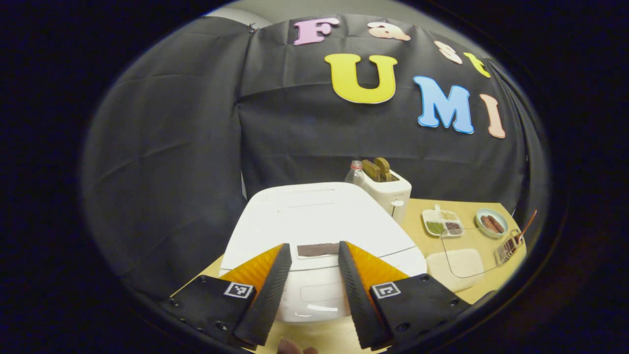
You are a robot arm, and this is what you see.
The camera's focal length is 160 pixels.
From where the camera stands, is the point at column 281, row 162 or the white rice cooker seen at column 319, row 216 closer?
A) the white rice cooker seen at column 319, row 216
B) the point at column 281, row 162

A

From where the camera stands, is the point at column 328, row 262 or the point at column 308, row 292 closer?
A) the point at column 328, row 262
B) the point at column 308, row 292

B

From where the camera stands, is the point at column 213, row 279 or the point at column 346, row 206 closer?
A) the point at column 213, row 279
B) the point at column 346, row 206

A

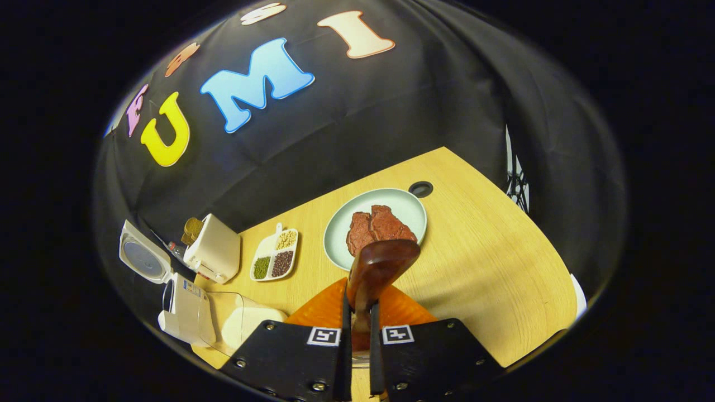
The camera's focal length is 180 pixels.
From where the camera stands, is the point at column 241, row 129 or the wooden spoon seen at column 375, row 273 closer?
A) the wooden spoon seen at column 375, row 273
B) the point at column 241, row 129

A

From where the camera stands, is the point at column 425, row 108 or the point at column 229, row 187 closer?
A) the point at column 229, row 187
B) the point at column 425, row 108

B

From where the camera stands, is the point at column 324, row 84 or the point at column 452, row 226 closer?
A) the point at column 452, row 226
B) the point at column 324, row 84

A

